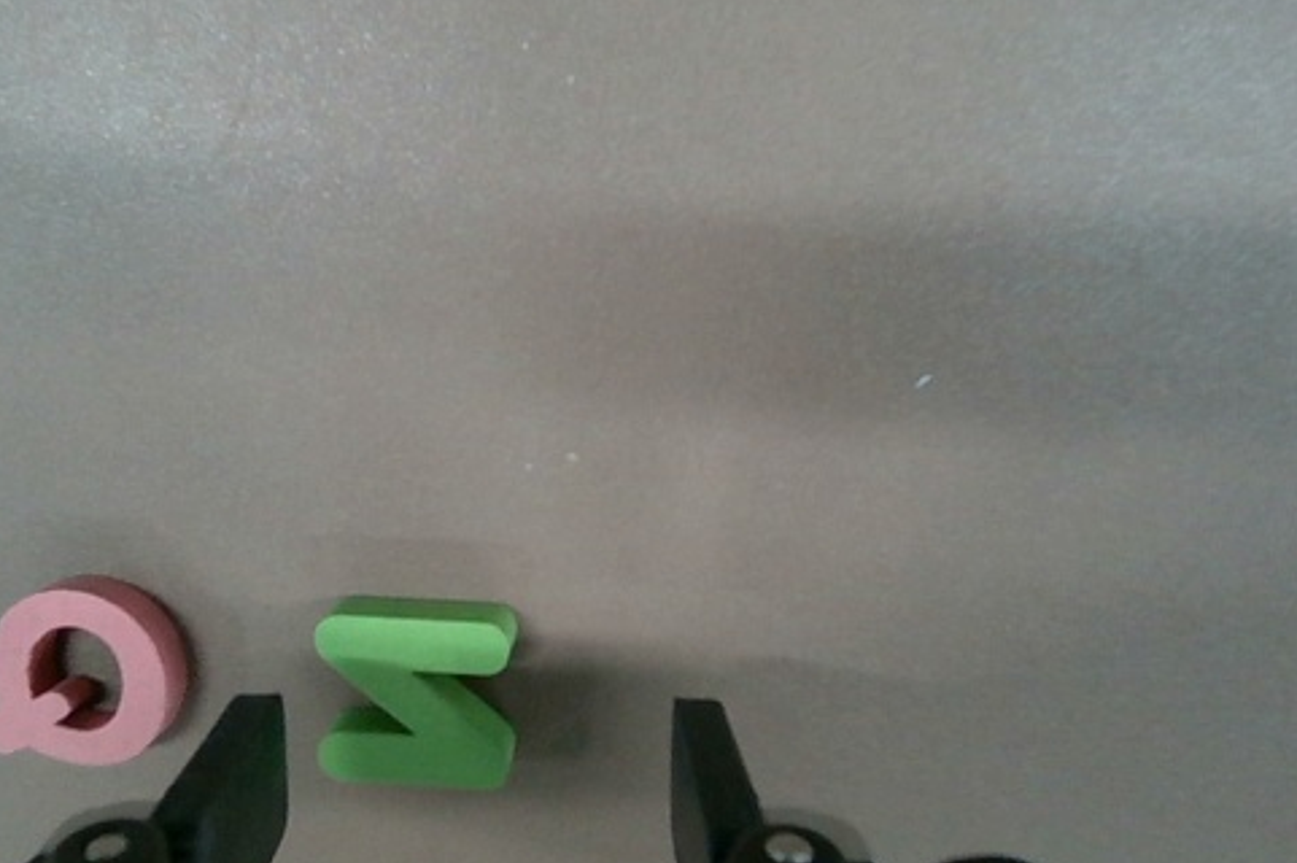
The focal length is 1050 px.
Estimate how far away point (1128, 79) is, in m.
0.15
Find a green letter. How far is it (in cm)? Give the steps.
Pixel: (432, 734)
Edges: (411, 783), (419, 600)
Span in the image = √((419 - 411)² + (783 - 600)²) = 183 px
Physical span ≈ 3.0 cm
Depth = focal length · physical span / span in the image = 1050 · 3.0 / 183 = 17.2 cm
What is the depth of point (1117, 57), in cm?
14.9
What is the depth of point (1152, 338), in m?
0.16
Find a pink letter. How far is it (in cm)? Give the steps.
Pixel: (49, 713)
Edges: (74, 760), (102, 579)
Span in the image = √((102 - 74)² + (760 - 579)²) = 183 px
Physical span ≈ 3.3 cm
Depth = focal length · physical span / span in the image = 1050 · 3.3 / 183 = 18.9 cm
